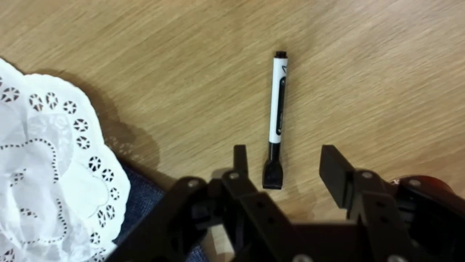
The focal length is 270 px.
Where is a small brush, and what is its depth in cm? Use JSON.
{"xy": [275, 122], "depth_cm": 22.1}
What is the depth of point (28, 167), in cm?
23.7
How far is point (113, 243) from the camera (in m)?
0.238
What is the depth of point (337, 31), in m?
0.203
